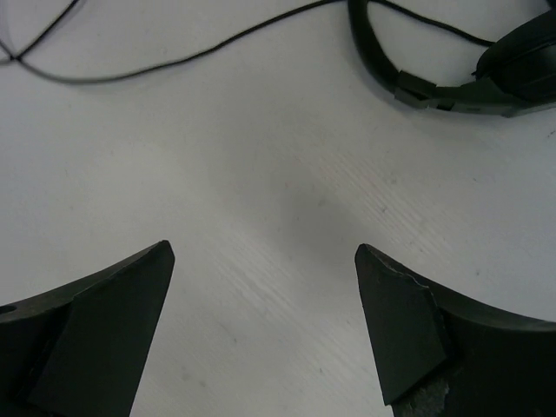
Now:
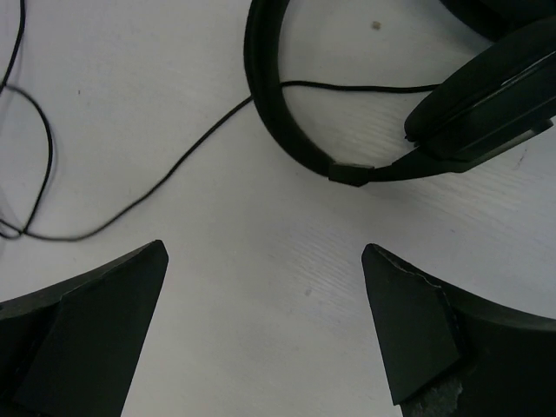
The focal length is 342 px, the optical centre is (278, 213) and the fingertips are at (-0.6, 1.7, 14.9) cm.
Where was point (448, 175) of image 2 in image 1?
[495, 120]
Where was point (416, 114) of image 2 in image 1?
[499, 43]
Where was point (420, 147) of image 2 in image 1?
[492, 75]
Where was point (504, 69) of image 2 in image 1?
out of view
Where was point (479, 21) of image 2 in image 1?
out of view
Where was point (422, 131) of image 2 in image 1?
[500, 59]
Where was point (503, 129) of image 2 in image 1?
out of view
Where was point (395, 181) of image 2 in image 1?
[453, 112]
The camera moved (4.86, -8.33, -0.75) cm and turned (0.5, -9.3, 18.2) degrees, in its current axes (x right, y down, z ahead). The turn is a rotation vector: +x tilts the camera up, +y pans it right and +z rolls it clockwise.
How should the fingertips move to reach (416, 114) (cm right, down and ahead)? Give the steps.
Same point in image 1: (499, 43)
Lens distortion: small
With the camera's turn undone = (499, 43) rotated by (-0.5, 9.3, -18.2) degrees = (510, -49)
Parallax in y = -49 - 114 = -163 px
Pixels from centre = -49 - 213 = -262 px
Depth = (focal length · move down - pixels from centre · move ahead) / parallax = (342 · (-8.33) - (-262) · (-0.75)) / (-163) = (-2848.86 - 196.5) / (-163) = -3045.36 / (-163) = 18.7 cm
Right of the camera = (x - centre x) · depth / focal length = (416 - 278) · 18.7 / 342 = 7.5 cm
Down from the camera = (y - centre y) · depth / focal length = (114 - 213) · 18.7 / 342 = -5.4 cm
From the fingertips = (right, down, depth) - fingertips = (7.5, -5.4, 18.7) - (-0.6, 1.7, 14.9) = (8.1, -7.1, 3.8) cm
Would the fingertips close on that exact spot? no
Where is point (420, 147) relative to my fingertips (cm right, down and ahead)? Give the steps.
Same point in image 1: (492, 75)
Lens distortion: small
With the camera's turn undone = (492, 75) rotated by (-0.5, 9.3, -18.2) degrees = (514, -13)
Parallax in y = -13 - 147 = -160 px
Pixels from centre = -13 - 213 = -226 px
Depth = (focal length · move down - pixels from centre · move ahead) / parallax = (342 · (-8.33) - (-226) · (-0.75)) / (-160) = (-2848.86 - 169.5) / (-160) = -3018.36 / (-160) = 18.9 cm
Right of the camera ≈ 8.0 cm
Down from the camera ≈ -3.7 cm
From the fingertips = (right, down, depth) - fingertips = (8.0, -3.7, 18.9) - (-0.6, 1.7, 14.9) = (8.6, -5.4, 4.0) cm
Would the fingertips close on that exact spot? no
